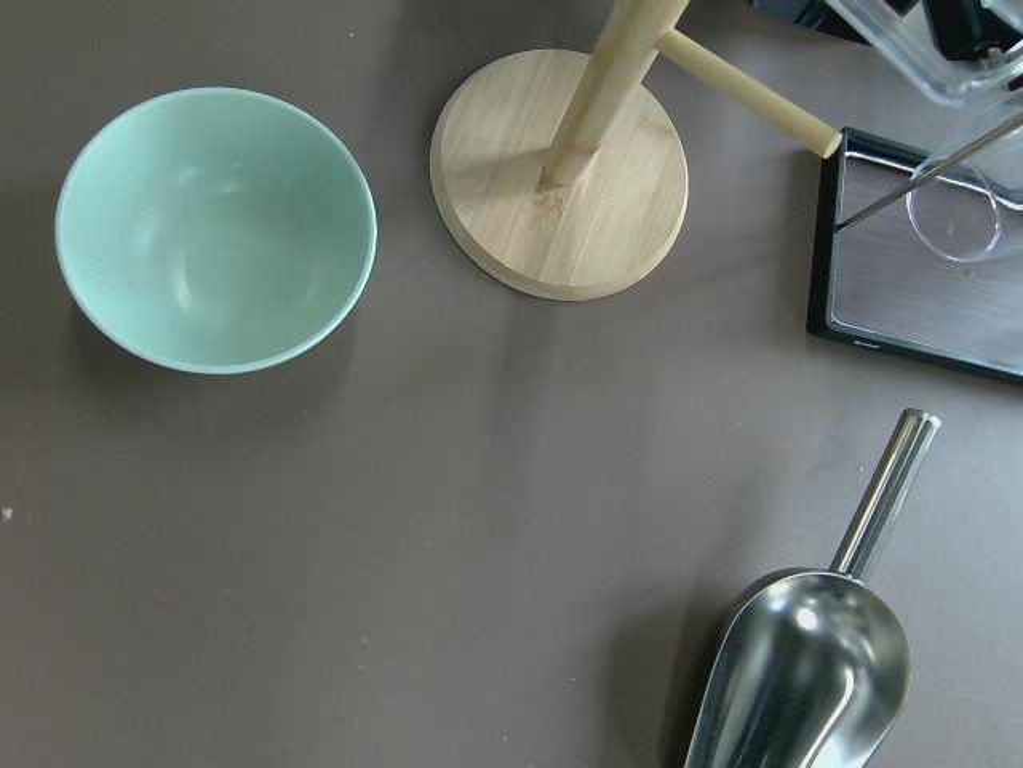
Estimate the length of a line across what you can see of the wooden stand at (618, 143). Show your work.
Physical size ≈ 12.7 cm
Edges: (556, 50), (677, 231)
Size in pixels = √((677 − 556)² + (231 − 50)²) = 218 px
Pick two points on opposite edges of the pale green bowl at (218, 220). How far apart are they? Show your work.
Physical size ≈ 13.3 cm
Edges: (56, 230), (374, 230)
Size in pixels = 374 − 56 = 318 px
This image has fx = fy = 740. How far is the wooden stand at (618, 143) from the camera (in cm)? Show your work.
Distance = focal length × physical size / size in pixels = 740 × 12.7 / 218 = 43.1 cm
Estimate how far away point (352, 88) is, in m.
0.41
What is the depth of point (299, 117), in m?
0.35
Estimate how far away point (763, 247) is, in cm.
44.5
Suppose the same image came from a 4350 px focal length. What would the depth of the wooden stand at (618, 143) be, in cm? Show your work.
Distance = focal length × physical size / size in pixels = 4350 × 12.7 / 218 = 253.4 cm
